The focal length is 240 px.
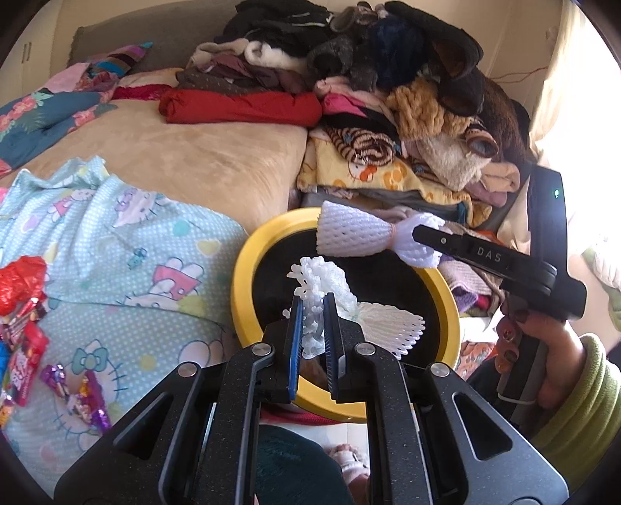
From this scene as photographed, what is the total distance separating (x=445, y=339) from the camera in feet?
0.762

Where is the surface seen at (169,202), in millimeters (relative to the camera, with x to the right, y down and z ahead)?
(-178, -57, 262)

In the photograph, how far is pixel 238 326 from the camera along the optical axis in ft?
0.593

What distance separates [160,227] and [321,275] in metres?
0.213

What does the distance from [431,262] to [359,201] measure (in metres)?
0.617

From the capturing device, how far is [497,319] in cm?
46.4

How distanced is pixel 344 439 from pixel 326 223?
0.648 meters

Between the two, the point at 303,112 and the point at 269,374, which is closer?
the point at 269,374

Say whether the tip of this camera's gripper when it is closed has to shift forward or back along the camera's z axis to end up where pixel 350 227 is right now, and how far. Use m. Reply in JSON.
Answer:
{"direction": "forward", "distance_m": 0.110}

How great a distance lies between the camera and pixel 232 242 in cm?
28.8

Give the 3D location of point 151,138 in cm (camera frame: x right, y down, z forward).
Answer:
(-39.8, -27.4, 45.9)

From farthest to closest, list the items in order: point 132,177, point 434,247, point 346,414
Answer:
point 132,177, point 434,247, point 346,414

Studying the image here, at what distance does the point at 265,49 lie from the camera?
60.3cm

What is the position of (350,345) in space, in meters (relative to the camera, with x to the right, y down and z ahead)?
(0.015, 0.036, 0.081)

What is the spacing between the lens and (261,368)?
7.2 cm

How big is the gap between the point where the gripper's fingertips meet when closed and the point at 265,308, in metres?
0.103

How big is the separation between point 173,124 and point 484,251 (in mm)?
749

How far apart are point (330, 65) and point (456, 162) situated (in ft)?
1.665

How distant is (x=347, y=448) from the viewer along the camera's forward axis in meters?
0.446

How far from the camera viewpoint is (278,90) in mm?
702

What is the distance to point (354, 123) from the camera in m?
0.693

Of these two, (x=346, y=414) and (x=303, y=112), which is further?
(x=303, y=112)

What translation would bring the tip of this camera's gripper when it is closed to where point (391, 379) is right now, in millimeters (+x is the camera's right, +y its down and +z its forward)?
(24, 4, -70)

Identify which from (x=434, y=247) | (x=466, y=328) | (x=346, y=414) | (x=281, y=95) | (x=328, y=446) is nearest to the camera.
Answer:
(x=346, y=414)

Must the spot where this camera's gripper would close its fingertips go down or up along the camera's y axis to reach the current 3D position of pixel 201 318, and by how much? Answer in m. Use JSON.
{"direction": "down", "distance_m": 0.033}

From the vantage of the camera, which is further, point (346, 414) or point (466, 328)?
point (466, 328)

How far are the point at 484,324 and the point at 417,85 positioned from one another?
71.6cm
